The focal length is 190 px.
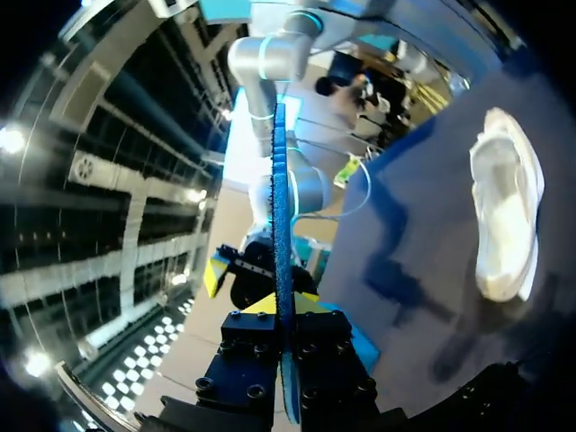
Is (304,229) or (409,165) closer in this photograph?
(409,165)

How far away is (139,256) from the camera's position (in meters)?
3.986

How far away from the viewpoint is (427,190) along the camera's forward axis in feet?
1.238

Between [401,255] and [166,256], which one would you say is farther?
[166,256]

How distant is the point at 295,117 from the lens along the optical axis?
1.643 meters

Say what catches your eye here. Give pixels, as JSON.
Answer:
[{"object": "insole", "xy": [283, 217]}]

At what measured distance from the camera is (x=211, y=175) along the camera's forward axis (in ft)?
20.823

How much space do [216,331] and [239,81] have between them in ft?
8.526

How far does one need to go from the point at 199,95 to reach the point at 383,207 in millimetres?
5833

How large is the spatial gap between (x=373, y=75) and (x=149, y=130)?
4.527 metres

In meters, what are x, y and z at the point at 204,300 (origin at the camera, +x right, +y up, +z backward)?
(-1.178, -1.149, -2.399)

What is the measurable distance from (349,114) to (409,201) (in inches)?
65.23

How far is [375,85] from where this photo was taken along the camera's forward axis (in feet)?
5.240

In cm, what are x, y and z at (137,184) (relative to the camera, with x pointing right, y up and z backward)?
(-352.8, 86.2, -342.7)

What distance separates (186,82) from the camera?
350.8 cm

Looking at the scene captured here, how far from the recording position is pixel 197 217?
6.429m

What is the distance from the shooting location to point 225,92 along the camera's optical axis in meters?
5.079

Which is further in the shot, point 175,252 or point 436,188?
point 175,252
